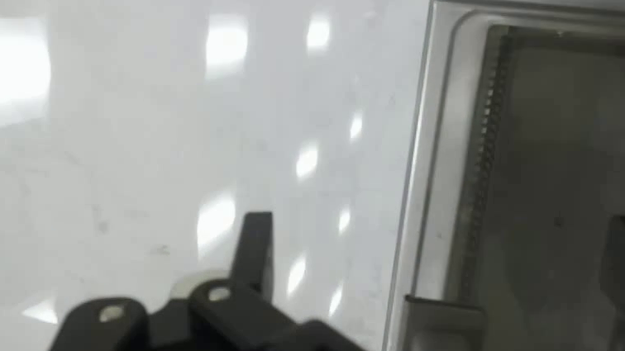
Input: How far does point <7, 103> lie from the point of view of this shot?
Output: around 65 centimeters
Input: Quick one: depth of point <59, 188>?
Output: around 66 centimeters
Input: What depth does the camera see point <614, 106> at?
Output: around 42 centimeters
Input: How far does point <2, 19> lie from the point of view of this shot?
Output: around 62 centimeters
